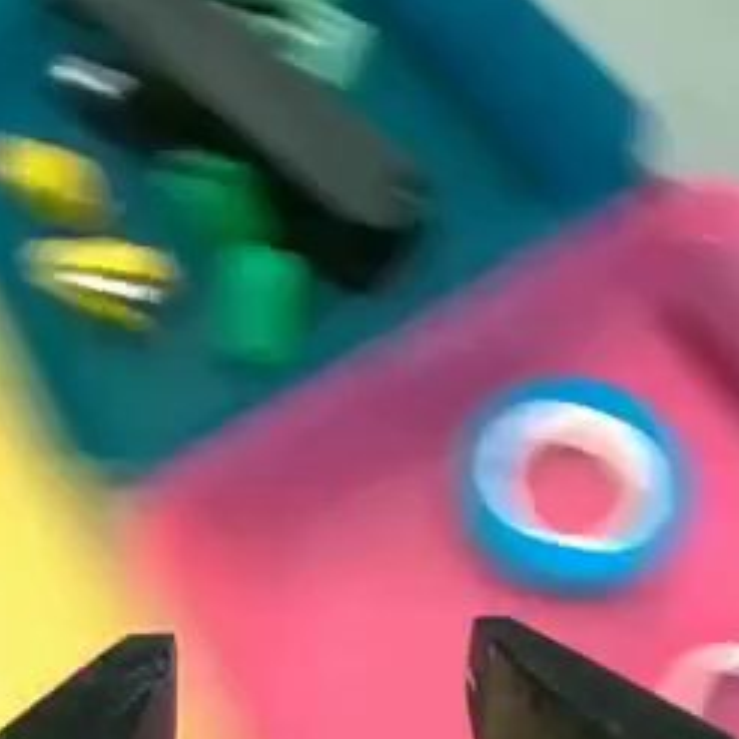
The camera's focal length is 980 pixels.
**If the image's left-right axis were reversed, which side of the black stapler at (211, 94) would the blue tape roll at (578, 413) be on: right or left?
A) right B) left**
B

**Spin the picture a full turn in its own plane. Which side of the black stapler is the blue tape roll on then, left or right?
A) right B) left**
A

